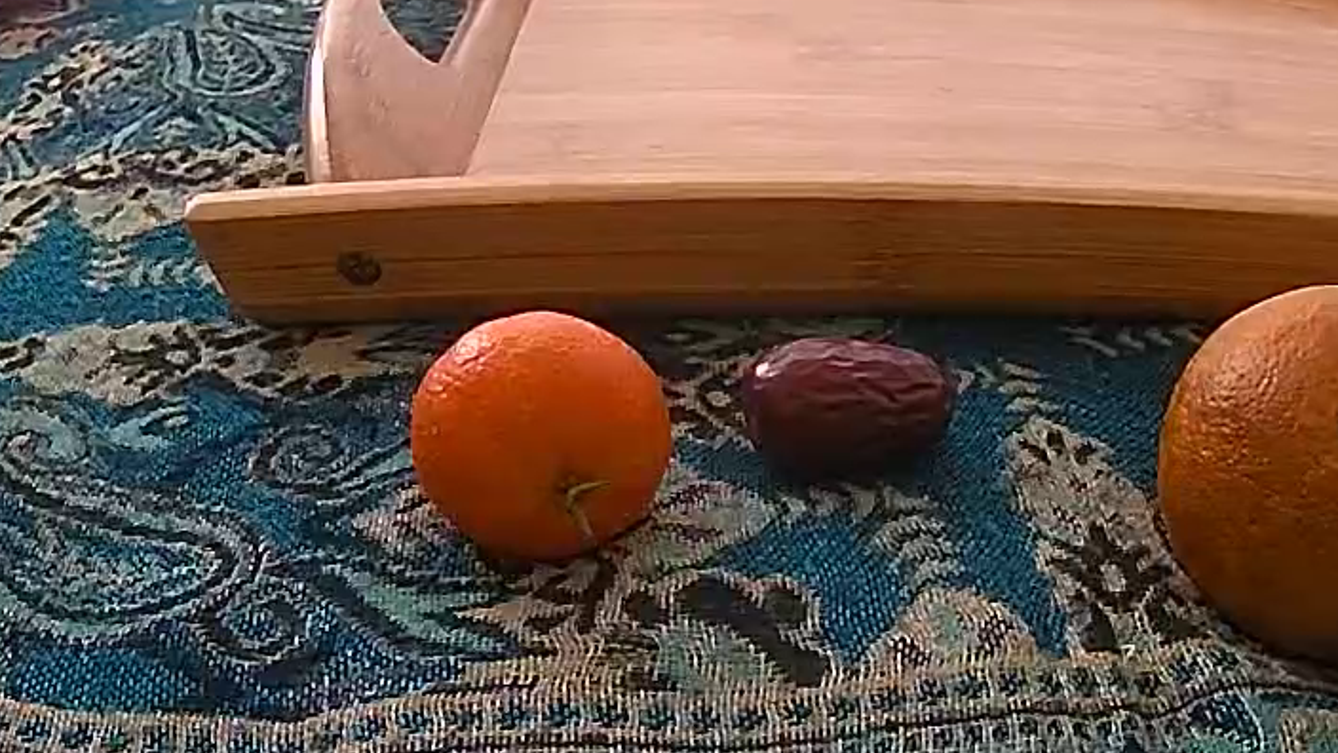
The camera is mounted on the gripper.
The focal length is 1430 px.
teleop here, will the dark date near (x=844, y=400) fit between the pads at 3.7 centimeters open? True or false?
True
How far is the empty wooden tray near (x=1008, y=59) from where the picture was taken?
35.0 centimeters
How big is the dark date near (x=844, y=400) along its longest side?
3.2 centimeters
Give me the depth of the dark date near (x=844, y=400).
20.7 centimeters
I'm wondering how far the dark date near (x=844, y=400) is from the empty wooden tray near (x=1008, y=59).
18.6 centimeters
